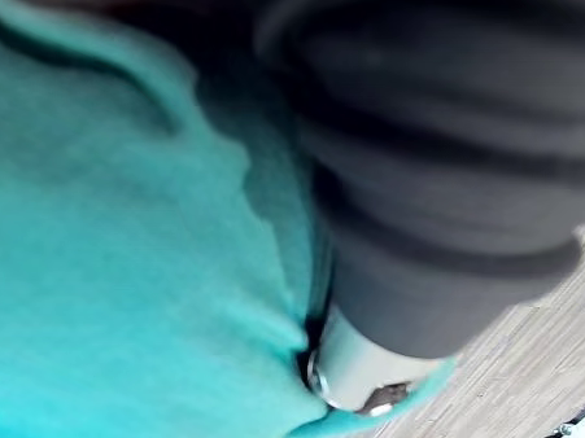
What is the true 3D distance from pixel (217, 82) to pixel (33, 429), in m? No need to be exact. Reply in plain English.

From pixel (217, 82) to pixel (33, 429) it is 0.07 m.

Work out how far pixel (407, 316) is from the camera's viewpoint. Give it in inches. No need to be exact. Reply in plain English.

From where the picture was taken, pixel (407, 316) is about 3 in away.

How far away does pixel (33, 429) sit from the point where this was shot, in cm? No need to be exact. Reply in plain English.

Pixel (33, 429) lies at roughly 7 cm from the camera.

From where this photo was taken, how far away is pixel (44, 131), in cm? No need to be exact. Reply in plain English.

The estimated depth of pixel (44, 131) from the camera is 6 cm.

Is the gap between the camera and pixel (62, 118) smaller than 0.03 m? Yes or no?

No

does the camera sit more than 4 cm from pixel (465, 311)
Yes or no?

Yes

